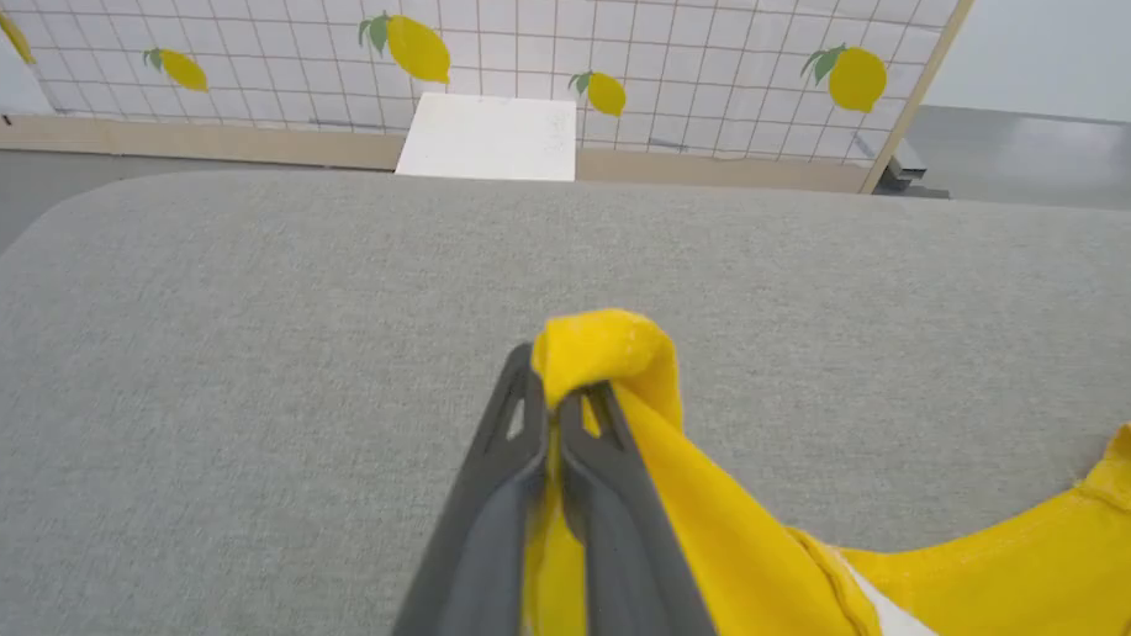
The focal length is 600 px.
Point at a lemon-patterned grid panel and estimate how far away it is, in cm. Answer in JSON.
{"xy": [485, 8], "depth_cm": 74.9}
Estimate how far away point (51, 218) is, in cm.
36.2
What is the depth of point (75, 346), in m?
0.284
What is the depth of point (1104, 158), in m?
1.003
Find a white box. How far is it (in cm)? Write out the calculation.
Pixel: (490, 137)
Endpoints: (408, 132), (577, 141)
Span in pixels = √((577 − 408)² + (141 − 132)²) = 169 px
Real span ≈ 21.8 cm
Distance = focal length × real span / span in pixels = 600 × 21.8 / 169 = 77.4 cm
